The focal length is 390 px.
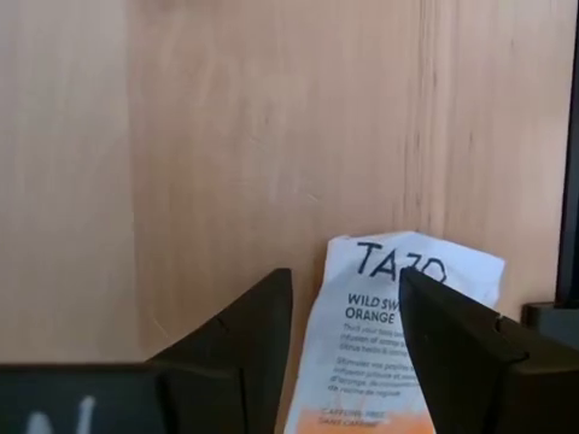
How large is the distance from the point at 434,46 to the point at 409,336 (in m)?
0.080

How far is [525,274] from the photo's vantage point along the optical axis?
0.429 feet

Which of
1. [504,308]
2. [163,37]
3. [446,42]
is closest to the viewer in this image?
[163,37]

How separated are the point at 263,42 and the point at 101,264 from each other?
63mm

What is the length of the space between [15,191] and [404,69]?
0.319 feet

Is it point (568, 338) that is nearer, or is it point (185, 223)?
point (185, 223)

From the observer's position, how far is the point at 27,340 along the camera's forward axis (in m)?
0.086

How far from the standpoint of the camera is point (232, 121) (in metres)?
0.093

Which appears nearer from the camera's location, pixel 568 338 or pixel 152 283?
pixel 152 283

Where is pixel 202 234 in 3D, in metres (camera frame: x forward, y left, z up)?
(0.094, 0.021, -0.004)

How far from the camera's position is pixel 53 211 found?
0.084m

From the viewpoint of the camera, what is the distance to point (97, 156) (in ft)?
0.280

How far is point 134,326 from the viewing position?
9.2 centimetres

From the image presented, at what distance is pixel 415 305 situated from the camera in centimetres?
8.9

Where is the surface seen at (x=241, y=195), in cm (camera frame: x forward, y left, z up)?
(9.6, 1.1, 0.5)

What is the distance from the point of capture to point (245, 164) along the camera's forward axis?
96 mm

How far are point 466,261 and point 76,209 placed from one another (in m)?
0.104
